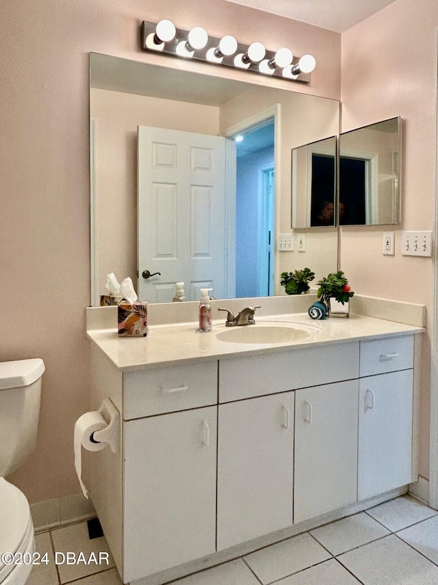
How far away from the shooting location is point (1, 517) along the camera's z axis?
1121mm

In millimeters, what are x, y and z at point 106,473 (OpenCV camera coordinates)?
(-390, 625, 1580)

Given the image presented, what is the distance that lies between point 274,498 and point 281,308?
2.93ft

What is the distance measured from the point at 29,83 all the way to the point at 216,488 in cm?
155

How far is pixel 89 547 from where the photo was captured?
1663mm

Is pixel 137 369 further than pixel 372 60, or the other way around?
pixel 372 60

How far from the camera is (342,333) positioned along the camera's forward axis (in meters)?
1.80

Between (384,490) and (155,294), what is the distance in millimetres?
1256

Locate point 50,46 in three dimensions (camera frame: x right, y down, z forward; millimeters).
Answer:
(-615, -897, 1661)

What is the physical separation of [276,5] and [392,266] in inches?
49.9

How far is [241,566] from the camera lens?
5.14 feet

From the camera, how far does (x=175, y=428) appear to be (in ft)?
4.64

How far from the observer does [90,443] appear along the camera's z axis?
140 centimetres

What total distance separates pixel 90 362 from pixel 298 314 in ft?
3.34

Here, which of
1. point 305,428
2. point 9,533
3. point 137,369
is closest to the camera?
point 9,533

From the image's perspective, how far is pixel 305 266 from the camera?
7.48 ft

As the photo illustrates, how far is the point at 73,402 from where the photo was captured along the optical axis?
1.80 m

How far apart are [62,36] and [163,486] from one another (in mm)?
1614

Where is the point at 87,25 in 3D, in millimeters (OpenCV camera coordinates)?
(-496, -1005, 1714)

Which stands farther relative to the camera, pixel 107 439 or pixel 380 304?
pixel 380 304

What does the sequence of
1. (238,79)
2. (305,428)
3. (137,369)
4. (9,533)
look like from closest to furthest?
(9,533) → (137,369) → (305,428) → (238,79)

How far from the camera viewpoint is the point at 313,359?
5.44ft

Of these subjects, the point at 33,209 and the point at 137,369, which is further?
the point at 33,209
